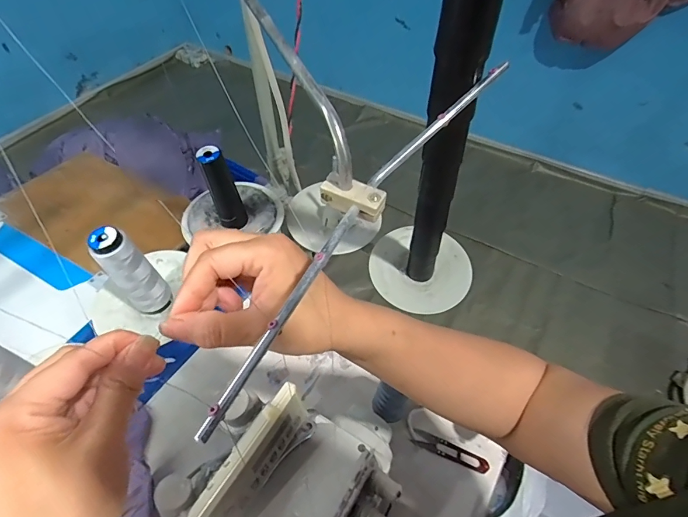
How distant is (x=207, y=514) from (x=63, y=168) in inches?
43.39

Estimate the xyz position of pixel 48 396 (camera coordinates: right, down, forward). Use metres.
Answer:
(-0.144, 0.067, 0.196)

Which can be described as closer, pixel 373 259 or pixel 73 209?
pixel 373 259

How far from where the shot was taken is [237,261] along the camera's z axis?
0.796 feet

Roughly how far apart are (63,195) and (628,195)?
261.0 cm

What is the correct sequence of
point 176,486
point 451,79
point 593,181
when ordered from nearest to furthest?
1. point 451,79
2. point 176,486
3. point 593,181

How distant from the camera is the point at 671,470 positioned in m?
0.23

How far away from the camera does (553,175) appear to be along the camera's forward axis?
8.270 feet

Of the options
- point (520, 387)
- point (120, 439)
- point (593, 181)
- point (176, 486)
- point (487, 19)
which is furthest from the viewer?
point (593, 181)

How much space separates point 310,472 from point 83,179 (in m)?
1.06

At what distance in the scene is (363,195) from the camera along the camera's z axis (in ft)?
0.78

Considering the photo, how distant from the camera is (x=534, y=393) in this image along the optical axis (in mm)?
329

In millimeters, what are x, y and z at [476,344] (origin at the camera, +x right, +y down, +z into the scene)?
(113, 73, 343)

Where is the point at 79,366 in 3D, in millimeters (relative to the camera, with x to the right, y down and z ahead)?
(-137, 56, 208)

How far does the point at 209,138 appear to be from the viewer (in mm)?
1910

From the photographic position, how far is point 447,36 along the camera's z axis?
0.24 m

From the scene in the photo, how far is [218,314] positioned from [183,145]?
66.15 inches

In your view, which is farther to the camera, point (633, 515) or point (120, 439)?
point (633, 515)

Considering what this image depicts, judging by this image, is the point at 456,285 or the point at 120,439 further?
the point at 456,285

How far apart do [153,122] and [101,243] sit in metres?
1.61

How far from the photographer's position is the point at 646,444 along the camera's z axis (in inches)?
9.74

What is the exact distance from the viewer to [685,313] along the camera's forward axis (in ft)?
5.62

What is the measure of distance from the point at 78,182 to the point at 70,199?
56 mm
